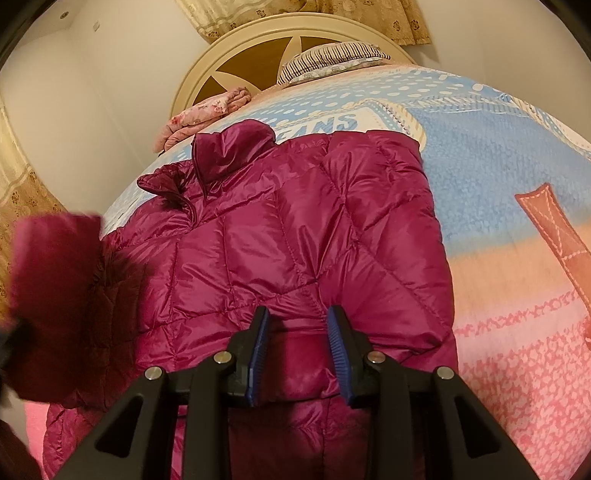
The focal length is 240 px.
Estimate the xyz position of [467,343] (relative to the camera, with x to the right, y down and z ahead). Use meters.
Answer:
(0.088, 0.051, 0.086)

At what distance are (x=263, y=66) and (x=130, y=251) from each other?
1.523 m

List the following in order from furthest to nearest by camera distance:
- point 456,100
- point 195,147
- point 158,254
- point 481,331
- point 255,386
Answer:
1. point 456,100
2. point 195,147
3. point 158,254
4. point 481,331
5. point 255,386

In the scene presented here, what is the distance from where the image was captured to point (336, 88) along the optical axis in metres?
0.619

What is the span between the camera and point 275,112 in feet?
1.957

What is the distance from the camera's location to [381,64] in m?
0.879

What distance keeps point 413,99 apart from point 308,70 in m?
0.934

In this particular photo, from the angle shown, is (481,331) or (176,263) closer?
(481,331)

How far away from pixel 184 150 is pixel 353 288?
85.7 cm

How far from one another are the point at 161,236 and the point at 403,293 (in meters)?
0.264

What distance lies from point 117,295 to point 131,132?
2204 mm

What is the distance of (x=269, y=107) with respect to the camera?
0.702 metres

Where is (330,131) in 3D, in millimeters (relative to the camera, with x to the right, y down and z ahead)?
(51, -160, 316)

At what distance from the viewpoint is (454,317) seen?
0.099 meters

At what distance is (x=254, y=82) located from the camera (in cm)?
130.1

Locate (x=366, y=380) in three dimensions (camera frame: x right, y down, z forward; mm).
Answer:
(24, 47, 65)

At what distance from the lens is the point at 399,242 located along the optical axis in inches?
4.51

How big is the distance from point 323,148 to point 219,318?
193mm

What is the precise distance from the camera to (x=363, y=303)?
0.361 feet

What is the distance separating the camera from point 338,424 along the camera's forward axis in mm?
75

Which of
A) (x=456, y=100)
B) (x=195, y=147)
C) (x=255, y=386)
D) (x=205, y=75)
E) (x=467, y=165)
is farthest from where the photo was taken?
(x=205, y=75)

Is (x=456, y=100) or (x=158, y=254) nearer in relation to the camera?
(x=158, y=254)

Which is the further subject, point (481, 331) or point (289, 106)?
point (289, 106)
